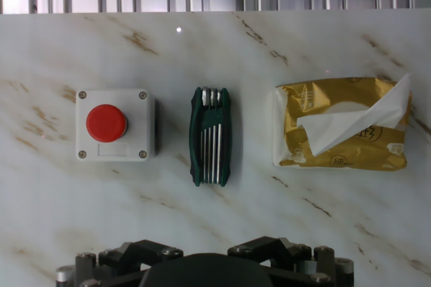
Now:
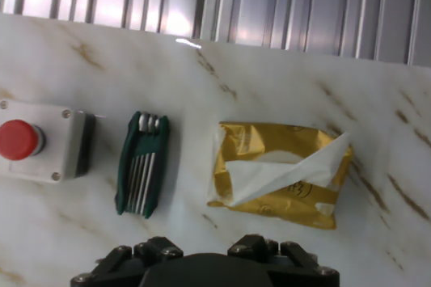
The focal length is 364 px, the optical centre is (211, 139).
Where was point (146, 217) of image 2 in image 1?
[222, 185]
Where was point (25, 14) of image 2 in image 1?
[75, 11]
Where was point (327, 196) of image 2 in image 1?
[396, 137]
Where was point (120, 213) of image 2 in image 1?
[197, 184]
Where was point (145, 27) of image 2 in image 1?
[191, 7]
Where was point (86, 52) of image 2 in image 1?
[139, 40]
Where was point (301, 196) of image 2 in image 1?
[372, 140]
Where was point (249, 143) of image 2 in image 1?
[313, 99]
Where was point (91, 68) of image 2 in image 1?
[147, 54]
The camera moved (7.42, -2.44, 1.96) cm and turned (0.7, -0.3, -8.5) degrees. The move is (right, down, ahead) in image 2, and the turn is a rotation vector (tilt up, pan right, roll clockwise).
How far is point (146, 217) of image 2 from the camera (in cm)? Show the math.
Match in image 1: (222, 185)
Lens distortion: small
Corrected for the turn = (222, 185) rotated by (-0.7, 0.3, 8.5) degrees = (217, 191)
Shift in x = 217 - 146 = 71 px
Pixels from centre = 217 - 211 = 6 px
Depth = (focal length * move right - pixels from centre * move ahead) / shift = (364 * 7.42 - 6 * 1.96) / 71 = (2700.88 - 11.76) / 71 = 2689.12 / 71 = 37.9 cm
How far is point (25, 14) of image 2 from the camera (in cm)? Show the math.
Match in image 1: (75, 11)
Lens distortion: small
Corrected for the turn = (75, 11) rotated by (-0.7, 0.3, 8.5) degrees = (98, -2)
Shift in x = 98 - 25 = 73 px
Pixels from centre = 98 - 211 = -113 px
Depth = (focal length * move right - pixels from centre * move ahead) / shift = (364 * 7.42 - (-113) * 1.96) / 73 = (2700.88 - (-221.48)) / 73 = 2922.36 / 73 = 40.0 cm
